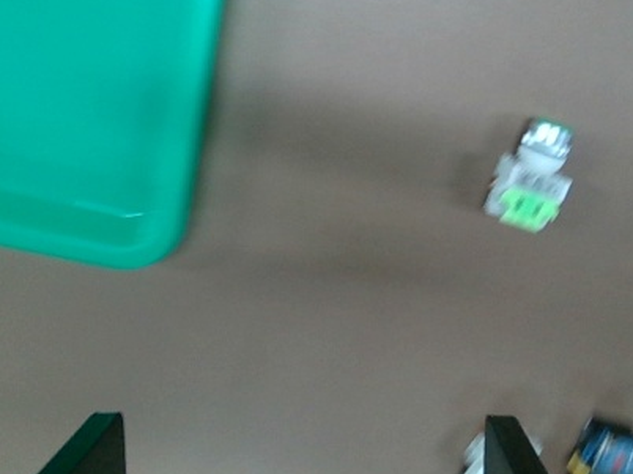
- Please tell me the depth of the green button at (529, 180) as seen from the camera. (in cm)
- Around 35.4 centimetres.
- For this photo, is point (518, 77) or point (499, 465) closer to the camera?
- Point (499, 465).
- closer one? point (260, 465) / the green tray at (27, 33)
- The green tray at (27, 33).
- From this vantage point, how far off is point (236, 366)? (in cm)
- Around 43.5 centimetres.
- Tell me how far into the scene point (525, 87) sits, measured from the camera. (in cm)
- Around 35.8 centimetres.
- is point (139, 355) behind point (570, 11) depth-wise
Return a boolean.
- True
